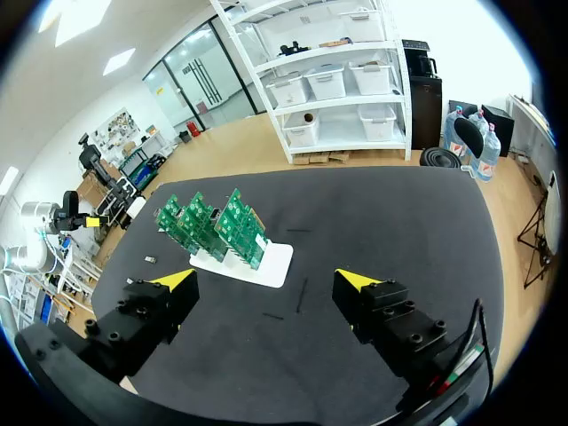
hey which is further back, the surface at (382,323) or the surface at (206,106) the surface at (206,106)
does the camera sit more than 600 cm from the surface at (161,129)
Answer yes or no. no
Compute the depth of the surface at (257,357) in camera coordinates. about 21 cm
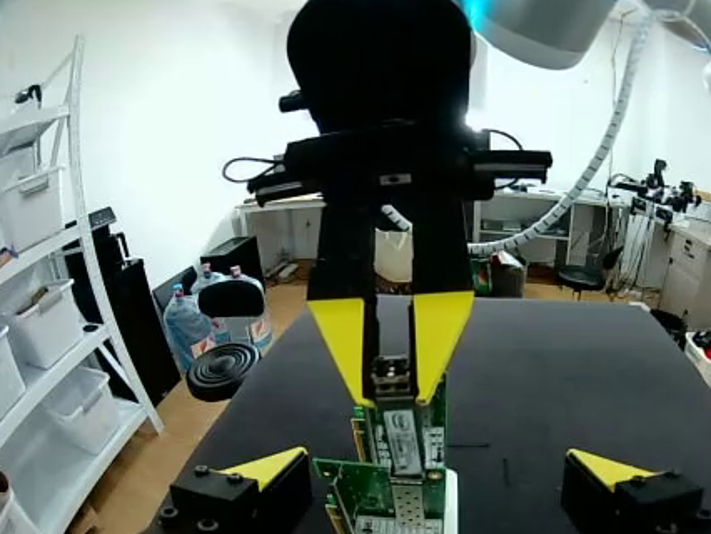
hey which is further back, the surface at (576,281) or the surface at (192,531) the surface at (576,281)
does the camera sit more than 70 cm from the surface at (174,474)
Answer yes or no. yes
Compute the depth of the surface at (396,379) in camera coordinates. about 13 cm
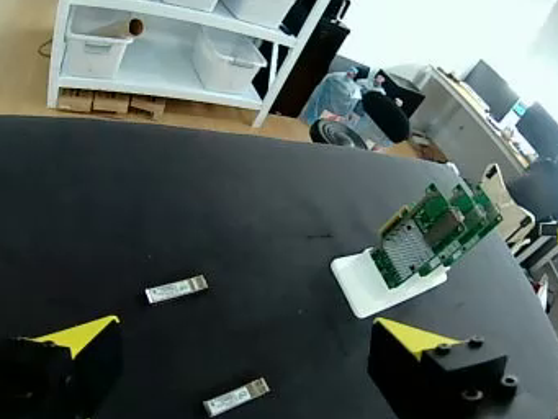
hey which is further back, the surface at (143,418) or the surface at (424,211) the surface at (424,211)
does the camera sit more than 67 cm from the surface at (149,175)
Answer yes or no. no
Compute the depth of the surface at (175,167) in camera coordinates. about 39 cm
